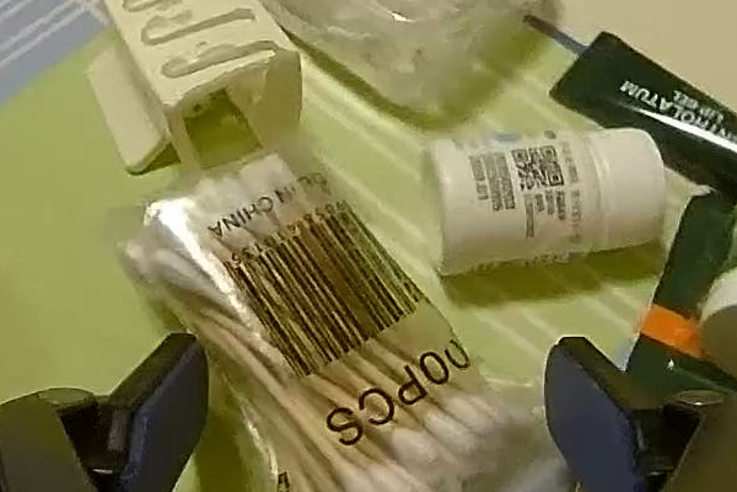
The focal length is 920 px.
Up or down in the image: which way must the white bottle move to reach the dark tube?
[A] down
[B] up
B

Pretend the robot grabs the white bottle and brings it to the dark tube. Does the gripper carry it left or right in the frame?
[A] left
[B] right
B

Is the white bottle small enough across to fit between gripper fingers set to 0.5 in?
[A] No
[B] Yes
A

